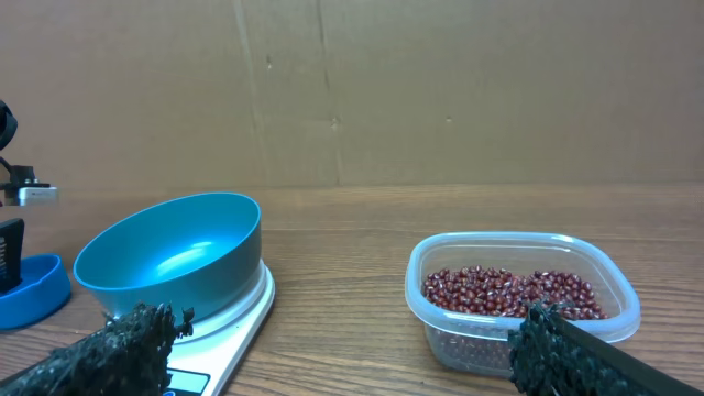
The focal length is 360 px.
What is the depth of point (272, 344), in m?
0.334
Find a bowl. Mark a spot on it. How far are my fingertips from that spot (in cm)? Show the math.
Where the fingertips would meet: pixel (348, 327), depth ≈ 9.5 cm
Bowl: pixel (174, 257), depth ≈ 40.7 cm
Ahead = object depth - fingertip depth = 40.7 - 9.5 = 31.2 cm
Right of the fingertips ≈ -20.0 cm
Down from the fingertips ≈ 3.6 cm
Distance = √(ahead² + right² + down²) = √(31.2² + (-20.0)² + 3.6²) = 37.2 cm
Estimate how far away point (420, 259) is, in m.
0.316
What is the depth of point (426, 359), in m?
0.300
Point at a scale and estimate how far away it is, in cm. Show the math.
Position in the image: (206, 356)
Opposite edges: (200, 320), (247, 349)
Size in pixels = √((247 - 200)² + (349 - 320)²) = 55 px
Actual size ≈ 4.9 cm
Depth = focal length · actual size / size in pixels = 360 · 4.9 / 55 = 32.1 cm
